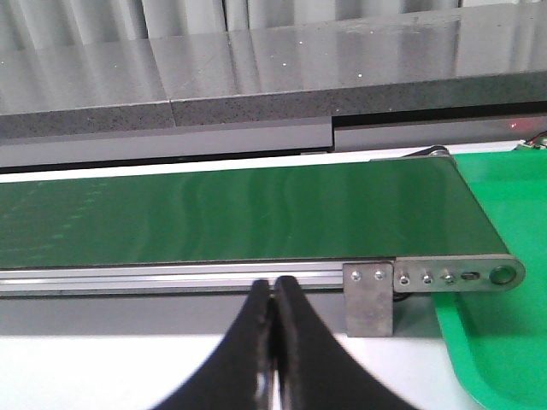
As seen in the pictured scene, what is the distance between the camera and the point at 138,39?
3.481 ft

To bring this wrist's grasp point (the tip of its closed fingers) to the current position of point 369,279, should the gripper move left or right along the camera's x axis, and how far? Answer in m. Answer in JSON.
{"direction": "right", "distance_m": 0.065}

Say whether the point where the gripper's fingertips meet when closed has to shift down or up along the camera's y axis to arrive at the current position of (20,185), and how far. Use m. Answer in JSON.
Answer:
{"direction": "up", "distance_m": 0.042}

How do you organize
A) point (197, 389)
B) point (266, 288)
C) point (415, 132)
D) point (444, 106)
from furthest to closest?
point (415, 132) → point (444, 106) → point (266, 288) → point (197, 389)

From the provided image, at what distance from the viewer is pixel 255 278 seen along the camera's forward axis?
0.302 metres

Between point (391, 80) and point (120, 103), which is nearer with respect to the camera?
point (391, 80)

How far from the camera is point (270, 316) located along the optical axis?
0.091 metres

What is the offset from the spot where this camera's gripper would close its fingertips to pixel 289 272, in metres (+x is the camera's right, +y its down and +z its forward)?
(0.010, 0.022, 0.180)

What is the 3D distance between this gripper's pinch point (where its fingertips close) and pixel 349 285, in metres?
0.187

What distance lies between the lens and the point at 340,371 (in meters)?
0.070

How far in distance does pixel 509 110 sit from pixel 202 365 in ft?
1.993

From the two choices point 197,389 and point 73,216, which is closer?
point 197,389

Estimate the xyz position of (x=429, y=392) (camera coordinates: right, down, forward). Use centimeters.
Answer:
(10.2, 12.7, 27.3)

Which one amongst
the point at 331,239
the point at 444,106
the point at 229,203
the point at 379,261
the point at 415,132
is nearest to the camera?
the point at 379,261

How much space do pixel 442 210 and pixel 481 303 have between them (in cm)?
7.8

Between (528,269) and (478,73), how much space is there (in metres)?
0.285

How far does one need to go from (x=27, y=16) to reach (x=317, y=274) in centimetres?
120.8

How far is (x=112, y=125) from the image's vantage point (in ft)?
1.950

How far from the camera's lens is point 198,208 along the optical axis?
367 mm

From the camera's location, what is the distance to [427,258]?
0.278 meters

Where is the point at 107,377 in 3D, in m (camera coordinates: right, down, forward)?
(-0.119, 0.133, 0.310)

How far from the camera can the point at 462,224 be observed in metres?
0.307

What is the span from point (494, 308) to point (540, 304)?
0.113 feet

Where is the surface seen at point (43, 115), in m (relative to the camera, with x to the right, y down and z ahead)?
(-0.319, -0.111, 0.595)

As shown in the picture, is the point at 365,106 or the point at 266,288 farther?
the point at 365,106

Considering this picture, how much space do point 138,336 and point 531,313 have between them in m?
0.303

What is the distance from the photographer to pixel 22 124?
604 mm
